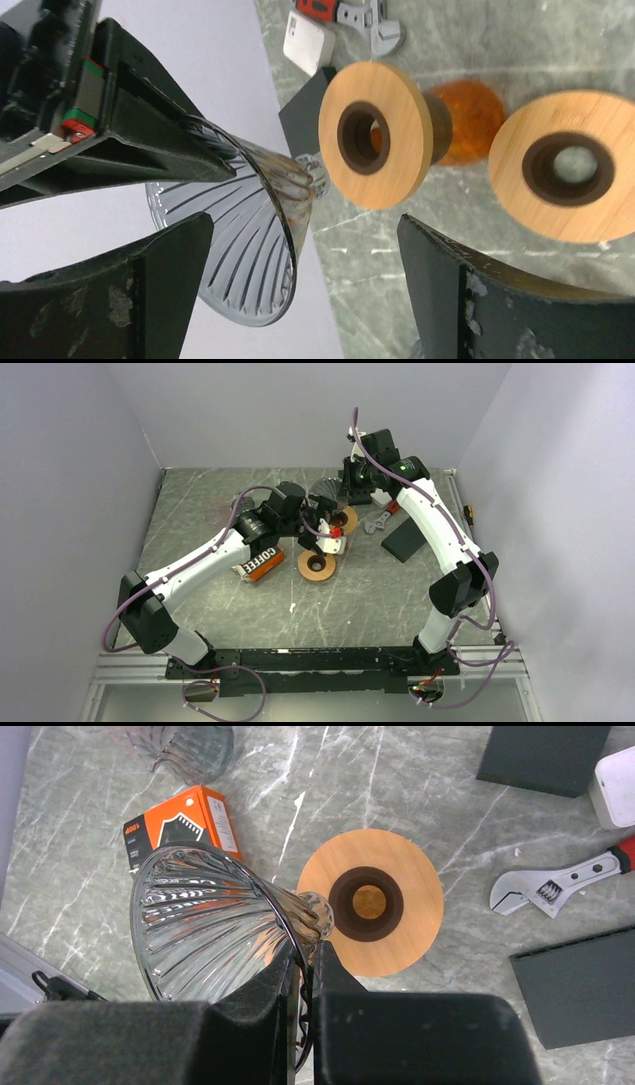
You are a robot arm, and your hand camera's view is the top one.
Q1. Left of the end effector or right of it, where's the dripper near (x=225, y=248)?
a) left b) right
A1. a

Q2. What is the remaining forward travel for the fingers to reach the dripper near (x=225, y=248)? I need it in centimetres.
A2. 1.2 centimetres

